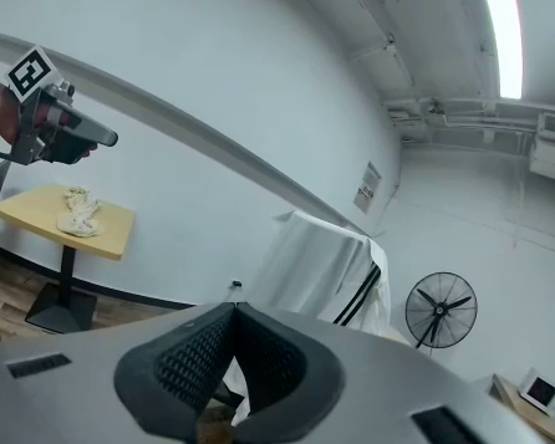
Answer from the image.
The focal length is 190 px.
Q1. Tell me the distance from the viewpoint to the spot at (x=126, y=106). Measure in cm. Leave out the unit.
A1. 82.4

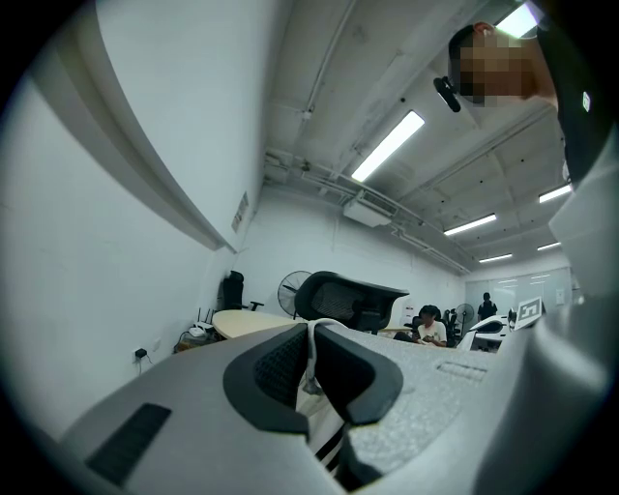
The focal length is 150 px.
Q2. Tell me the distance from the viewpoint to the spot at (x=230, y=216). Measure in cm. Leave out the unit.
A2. 158.3

